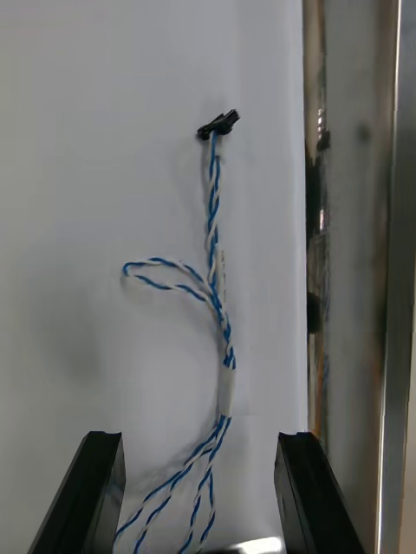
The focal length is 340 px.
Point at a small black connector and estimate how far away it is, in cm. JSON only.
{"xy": [223, 124], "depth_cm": 10.9}
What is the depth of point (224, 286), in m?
0.13
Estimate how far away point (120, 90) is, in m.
0.11
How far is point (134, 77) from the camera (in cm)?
10.7
